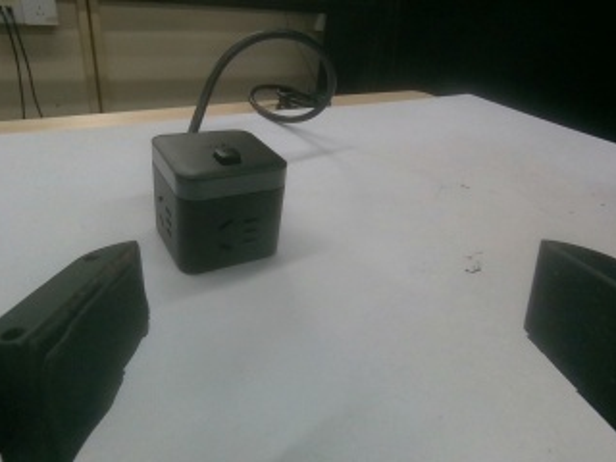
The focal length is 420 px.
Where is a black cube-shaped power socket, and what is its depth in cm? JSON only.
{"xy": [218, 172], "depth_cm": 20.2}
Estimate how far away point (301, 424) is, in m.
0.158
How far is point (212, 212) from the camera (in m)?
0.207
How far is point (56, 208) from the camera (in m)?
0.264
